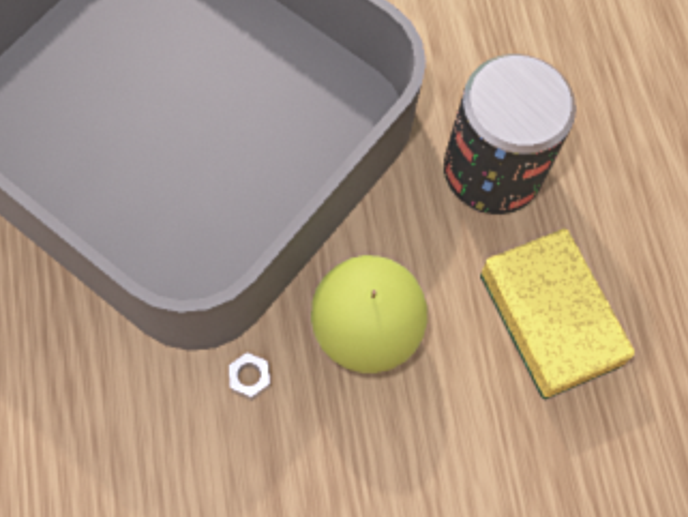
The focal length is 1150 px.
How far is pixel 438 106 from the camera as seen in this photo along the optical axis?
867 mm

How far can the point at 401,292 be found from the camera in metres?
0.741

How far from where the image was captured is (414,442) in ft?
2.547

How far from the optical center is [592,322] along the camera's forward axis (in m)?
0.780

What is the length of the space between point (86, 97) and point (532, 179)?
1.099ft

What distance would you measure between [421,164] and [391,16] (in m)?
0.116

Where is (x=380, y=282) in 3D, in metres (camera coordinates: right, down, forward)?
(0.023, 0.015, 0.740)

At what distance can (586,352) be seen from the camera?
0.772 metres

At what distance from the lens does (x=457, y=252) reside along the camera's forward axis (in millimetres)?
826

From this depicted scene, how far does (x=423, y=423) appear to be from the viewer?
0.781 metres

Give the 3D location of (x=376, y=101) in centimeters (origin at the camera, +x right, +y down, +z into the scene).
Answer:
(2.4, -11.8, 86.2)

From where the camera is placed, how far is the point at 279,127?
85.0 cm
